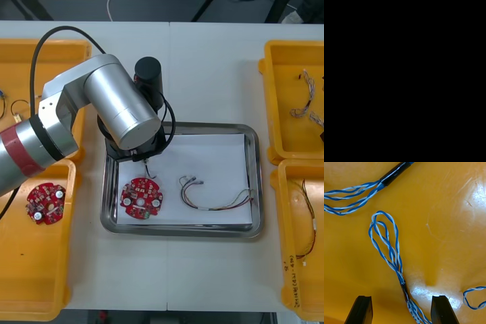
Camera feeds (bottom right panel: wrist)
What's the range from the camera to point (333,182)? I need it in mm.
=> 80 mm.
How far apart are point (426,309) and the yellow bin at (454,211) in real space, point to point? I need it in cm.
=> 9.2 cm.
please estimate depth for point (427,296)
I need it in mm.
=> 119 mm.
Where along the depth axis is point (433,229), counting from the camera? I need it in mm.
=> 93 mm.
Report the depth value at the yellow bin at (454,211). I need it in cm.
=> 8.8 cm.
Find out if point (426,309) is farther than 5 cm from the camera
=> Yep.
